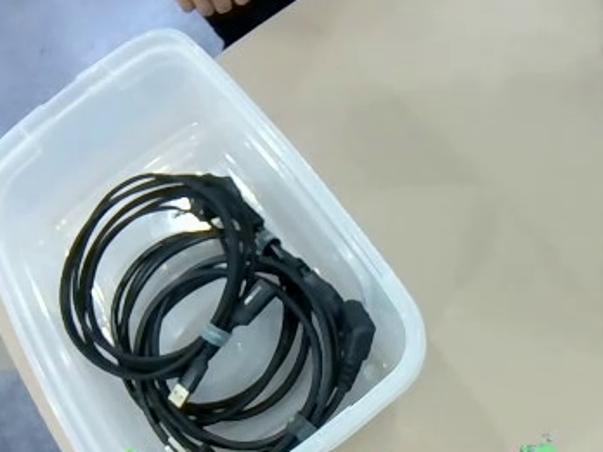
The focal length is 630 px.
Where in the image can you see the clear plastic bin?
(30, 153)

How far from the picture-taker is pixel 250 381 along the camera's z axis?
0.446 metres

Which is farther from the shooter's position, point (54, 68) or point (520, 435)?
point (54, 68)

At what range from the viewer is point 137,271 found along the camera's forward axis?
477mm

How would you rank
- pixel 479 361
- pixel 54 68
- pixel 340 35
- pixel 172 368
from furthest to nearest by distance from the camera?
pixel 54 68, pixel 340 35, pixel 479 361, pixel 172 368

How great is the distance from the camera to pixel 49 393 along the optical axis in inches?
13.82

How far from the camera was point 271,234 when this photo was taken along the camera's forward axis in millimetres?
456

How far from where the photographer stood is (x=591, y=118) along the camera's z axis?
49.0cm

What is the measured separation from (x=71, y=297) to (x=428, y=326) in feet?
0.856

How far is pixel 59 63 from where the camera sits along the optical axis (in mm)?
1937

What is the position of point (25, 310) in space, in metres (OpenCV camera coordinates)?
(-0.183, 0.052, 0.387)

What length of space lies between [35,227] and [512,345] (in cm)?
39.0

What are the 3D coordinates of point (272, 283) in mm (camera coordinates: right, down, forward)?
(-20, 39, 427)

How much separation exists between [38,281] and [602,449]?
0.427 m

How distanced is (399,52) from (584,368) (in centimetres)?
31.7

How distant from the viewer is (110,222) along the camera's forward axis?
46.2 centimetres

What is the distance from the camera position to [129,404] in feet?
1.423

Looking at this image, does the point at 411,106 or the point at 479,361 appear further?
the point at 411,106
